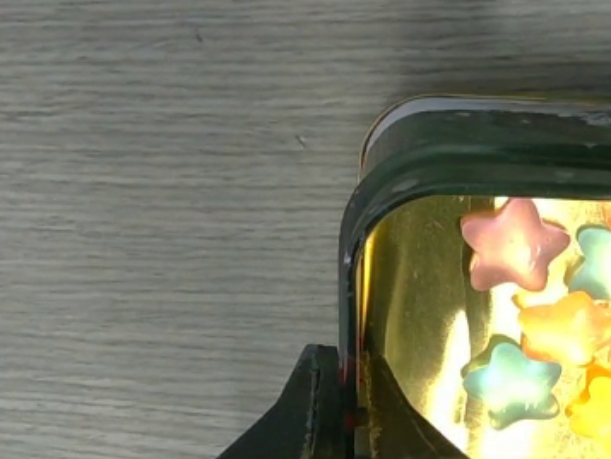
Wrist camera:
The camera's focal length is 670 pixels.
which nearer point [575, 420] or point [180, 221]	Point [575, 420]
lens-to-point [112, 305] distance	17.8 centimetres
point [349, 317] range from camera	11.3 centimetres
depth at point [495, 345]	13.9 centimetres
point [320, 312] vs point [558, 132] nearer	Point [558, 132]
